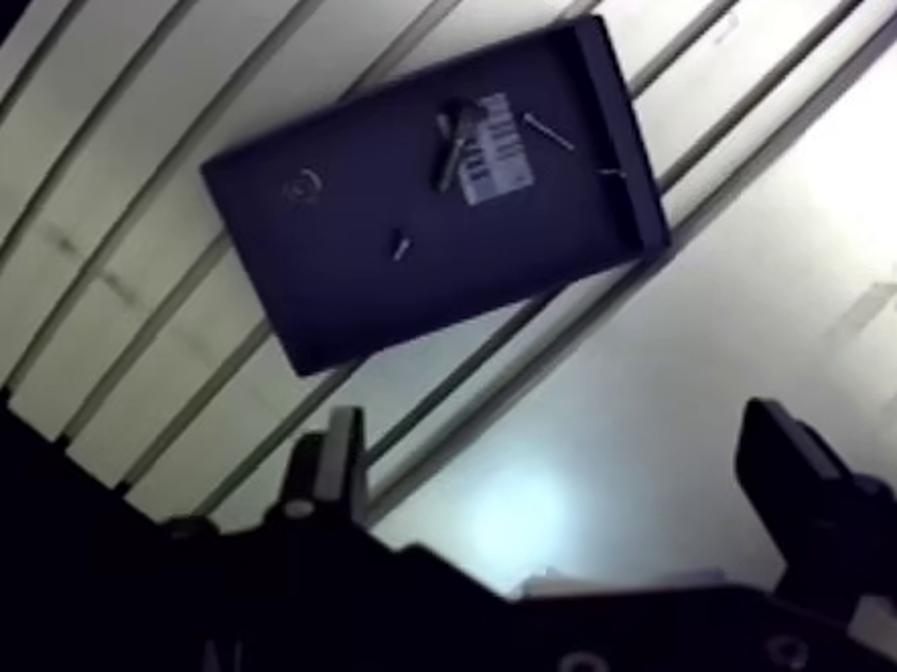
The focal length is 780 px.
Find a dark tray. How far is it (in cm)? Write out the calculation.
Location: (323, 189)
Edge pixels: (247, 265), (635, 127)
Apparent size = √((635 − 247)² + (265 − 127)²) = 412 px
Real size ≈ 20.8 cm
Depth = focal length × real size ÷ apparent size = 780 × 20.8 ÷ 412 = 39.4 cm
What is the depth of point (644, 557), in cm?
48.8
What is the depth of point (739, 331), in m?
0.423
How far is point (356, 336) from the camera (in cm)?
42.7
